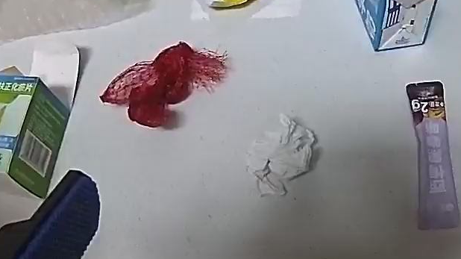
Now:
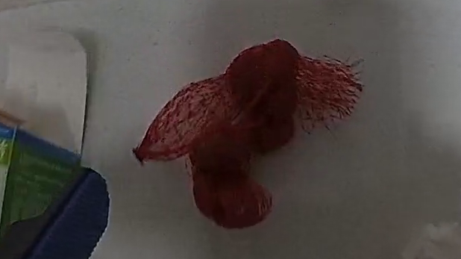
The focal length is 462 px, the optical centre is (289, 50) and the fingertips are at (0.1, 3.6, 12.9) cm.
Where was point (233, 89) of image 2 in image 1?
[156, 68]
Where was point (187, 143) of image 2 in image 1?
[129, 94]
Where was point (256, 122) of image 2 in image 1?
[167, 86]
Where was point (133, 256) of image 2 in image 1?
[92, 149]
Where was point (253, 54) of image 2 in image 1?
[168, 51]
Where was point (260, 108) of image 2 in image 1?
[170, 79]
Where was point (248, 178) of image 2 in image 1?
[160, 110]
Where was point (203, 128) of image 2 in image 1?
[138, 87]
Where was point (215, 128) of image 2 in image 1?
[144, 87]
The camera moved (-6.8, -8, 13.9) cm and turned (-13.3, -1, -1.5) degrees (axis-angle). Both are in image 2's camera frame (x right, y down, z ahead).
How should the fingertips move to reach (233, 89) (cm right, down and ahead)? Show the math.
In image 1: (156, 68)
Lens distortion: small
Without the rotation = (156, 68) rotated by (13.3, 1, 1.5) degrees = (163, -44)
Shift in y = -44 − 89 = -133 px
Pixels from centre = -44 − 50 = -94 px
Depth = (focal length × move down − pixels from centre × move ahead) / shift = (462 × (-8) − (-94) × 13.9) / (-133) = (-3696 − (-1306.6)) / (-133) = -2389.4 / (-133) = 18.0 cm
Right of the camera = (x − centre x) × depth / focal length = (233 − 289) × 18.0 / 462 = -2.2 cm
Down from the camera = (y − centre y) × depth / focal length = (89 − 50) × 18.0 / 462 = 1.5 cm
From the fingertips = (right, down, depth) − fingertips = (-2.2, 1.5, 18.0) − (0.1, 3.6, 12.9) = (-2.3, -2.1, 5.1) cm
Is that point where the fingertips would close? no
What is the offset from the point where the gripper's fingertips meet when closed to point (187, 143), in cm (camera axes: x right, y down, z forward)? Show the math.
In image 1: (129, 94)
Lens distortion: small
Without the rotation = (129, 94) rotated by (13.3, 1, 1.5) degrees = (137, -18)
Shift in y = -18 − 143 = -161 px
Pixels from centre = -18 − 50 = -68 px
Depth = (focal length × move down − pixels from centre × move ahead) / shift = (462 × (-8) − (-68) × 13.9) / (-161) = (-3696 − (-945.2)) / (-161) = -2750.8 / (-161) = 17.1 cm
Right of the camera ≈ -3.9 cm
Down from the camera ≈ 3.6 cm
From the fingertips = (right, down, depth) − fingertips = (-3.9, 3.6, 17.1) − (0.1, 3.6, 12.9) = (-4.0, 0.0, 4.2) cm
Is that point where the fingertips would close? no
